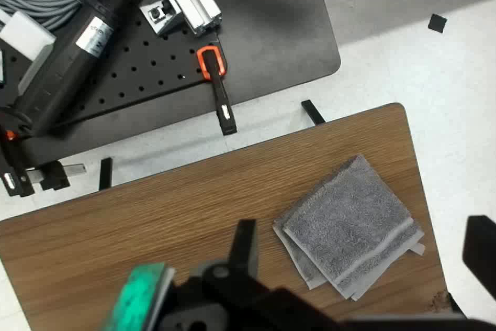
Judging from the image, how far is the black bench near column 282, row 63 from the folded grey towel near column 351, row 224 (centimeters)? About 27.0cm
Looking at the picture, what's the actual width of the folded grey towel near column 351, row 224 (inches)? About 8.0in
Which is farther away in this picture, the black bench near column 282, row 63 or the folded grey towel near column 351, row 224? The folded grey towel
